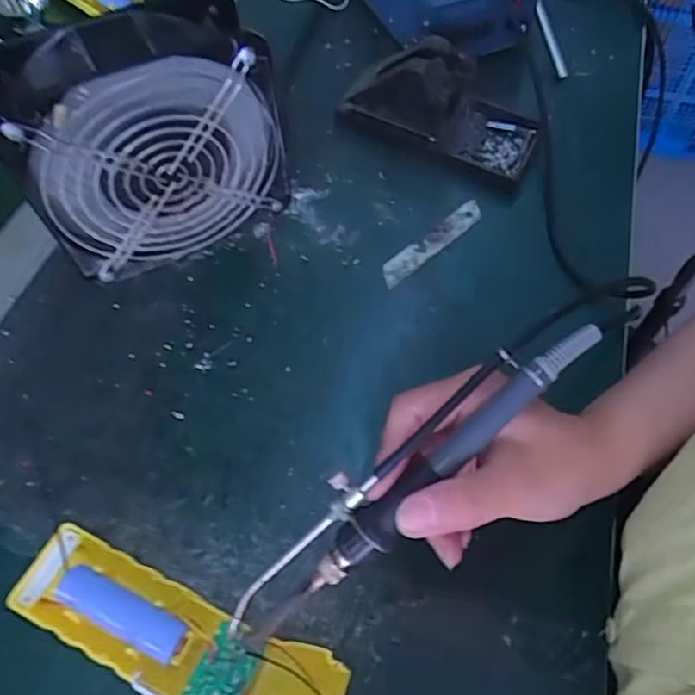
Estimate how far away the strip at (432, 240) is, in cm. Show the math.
Edge pixels: (384, 280), (479, 207)
Physical span ≈ 8.8 cm
Apparent span = √((479 - 384)² + (280 - 207)²) = 120 px
Focal length ≈ 590 px
Distance from the camera = focal length × physical span / apparent span = 590 × 8.8 / 120 = 43.3 cm
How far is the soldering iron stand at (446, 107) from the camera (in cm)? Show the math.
Edge pixels: (359, 76), (534, 149)
Physical span ≈ 14.9 cm
Apparent span = √((534 - 359)² + (149 - 76)²) = 190 px
Distance from the camera = focal length × physical span / apparent span = 590 × 14.9 / 190 = 46.3 cm
